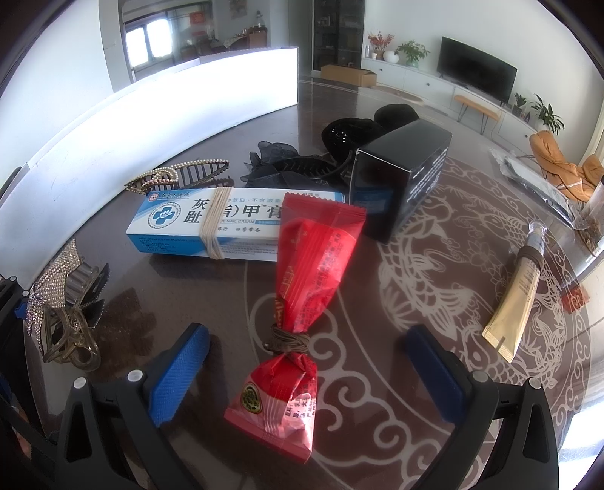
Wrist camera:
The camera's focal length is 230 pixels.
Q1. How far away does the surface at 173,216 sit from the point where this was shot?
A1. 0.126 metres

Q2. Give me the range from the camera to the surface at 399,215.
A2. 0.126 metres

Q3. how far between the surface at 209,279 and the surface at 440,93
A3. 2.844 metres

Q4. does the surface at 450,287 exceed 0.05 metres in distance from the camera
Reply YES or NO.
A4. YES

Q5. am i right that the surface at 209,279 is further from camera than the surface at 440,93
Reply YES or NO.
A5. NO

